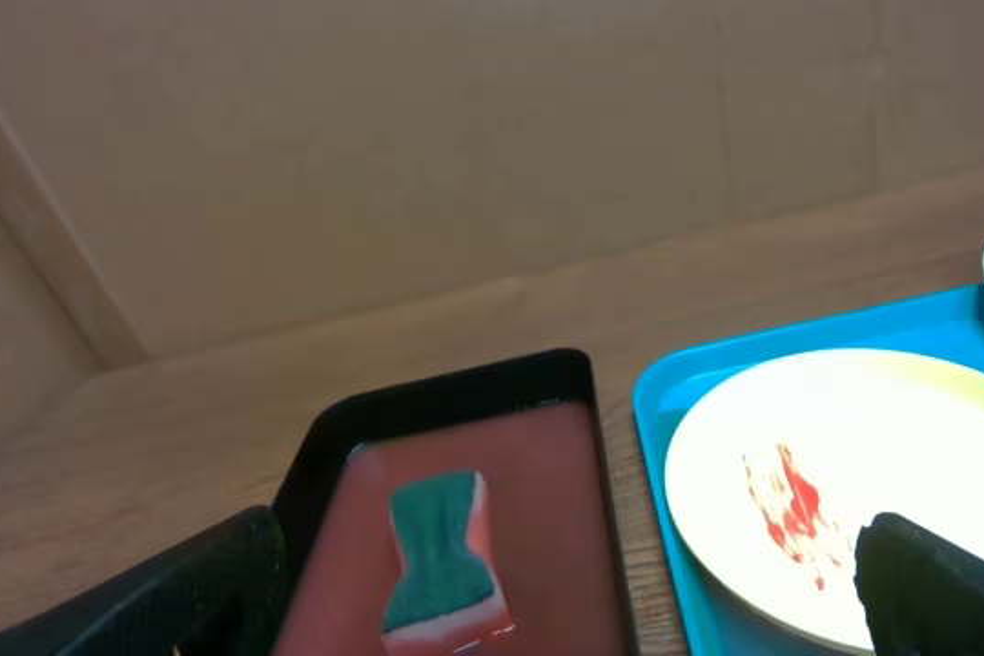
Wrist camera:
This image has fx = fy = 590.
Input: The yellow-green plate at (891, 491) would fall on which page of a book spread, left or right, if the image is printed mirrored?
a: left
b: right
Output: a
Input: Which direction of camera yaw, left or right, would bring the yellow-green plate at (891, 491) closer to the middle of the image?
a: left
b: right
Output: b
